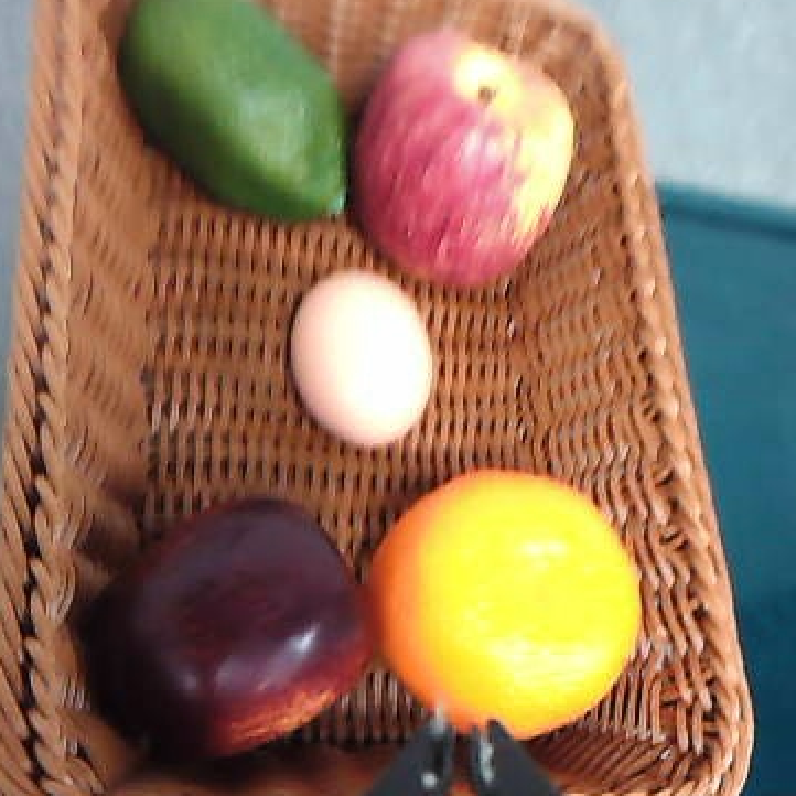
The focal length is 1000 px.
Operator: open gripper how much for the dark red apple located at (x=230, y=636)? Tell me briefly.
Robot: Best guess: 6.8 centimeters.
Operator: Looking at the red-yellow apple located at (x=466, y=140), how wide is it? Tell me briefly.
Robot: Best guess: 6.7 centimeters.
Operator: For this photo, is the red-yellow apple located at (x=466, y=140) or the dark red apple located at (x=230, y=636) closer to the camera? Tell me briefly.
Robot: The dark red apple is nearer the lens.
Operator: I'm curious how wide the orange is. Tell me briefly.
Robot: It measures about 7.3 centimeters.
